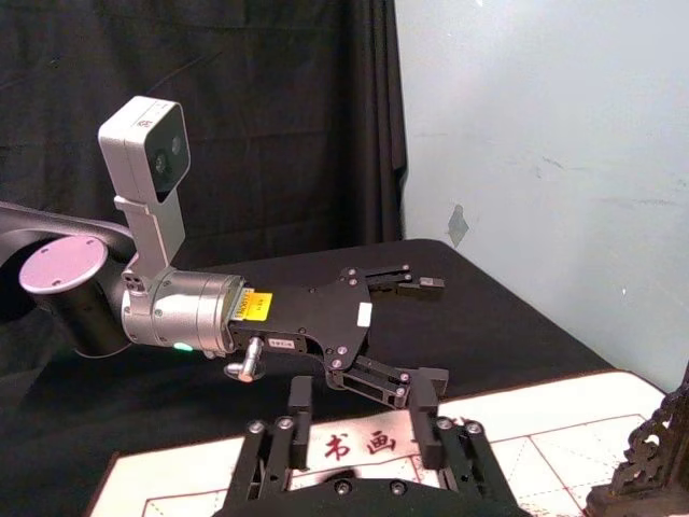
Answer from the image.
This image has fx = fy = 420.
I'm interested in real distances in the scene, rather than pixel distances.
How distant is point [25, 390] from point [436, 364]? Tell me briefly.
Around 423 mm.
How far from the camera would you say point [297, 190] is? Tell me briefly.
Maybe 915 mm.
Determine whether point [649, 271] is positioned at a distance of less than 900 mm from the camera. Reply YES or NO.
YES.
I want to know how far point [25, 390] is from the camera. Answer in a sentence.
It's roughly 427 mm from the lens.
